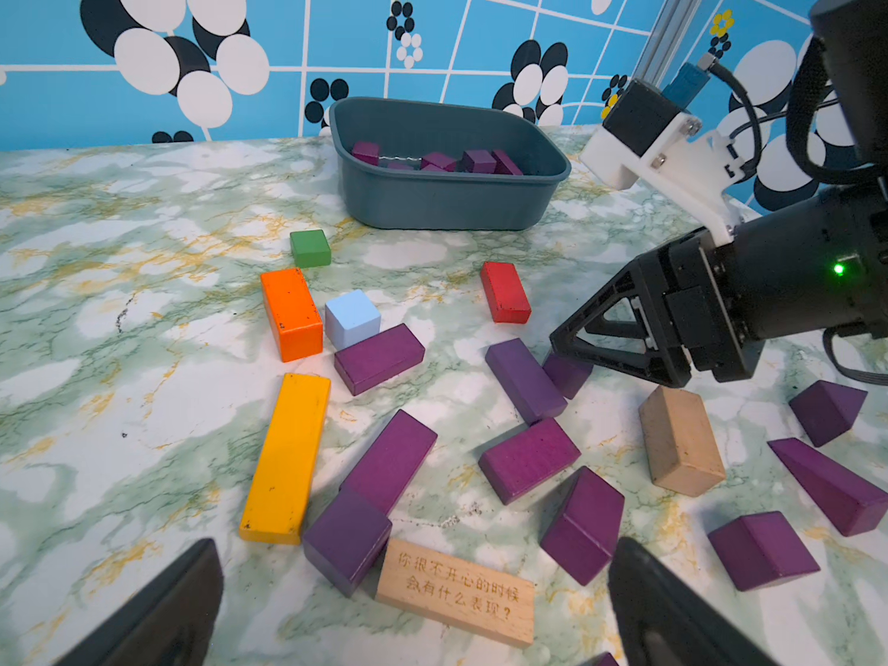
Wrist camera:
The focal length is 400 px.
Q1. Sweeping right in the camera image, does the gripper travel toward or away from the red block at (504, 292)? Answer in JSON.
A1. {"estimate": "toward"}

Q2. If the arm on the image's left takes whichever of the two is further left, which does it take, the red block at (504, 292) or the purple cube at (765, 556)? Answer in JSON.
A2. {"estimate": "the red block"}

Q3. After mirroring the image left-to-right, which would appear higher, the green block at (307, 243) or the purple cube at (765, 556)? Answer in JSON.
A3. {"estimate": "the green block"}

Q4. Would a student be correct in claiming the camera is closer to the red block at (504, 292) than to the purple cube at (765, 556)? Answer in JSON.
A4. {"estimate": "no"}

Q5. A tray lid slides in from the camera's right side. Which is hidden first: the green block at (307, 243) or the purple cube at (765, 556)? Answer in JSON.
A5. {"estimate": "the purple cube"}

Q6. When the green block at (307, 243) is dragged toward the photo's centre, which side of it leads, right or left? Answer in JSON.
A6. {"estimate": "right"}

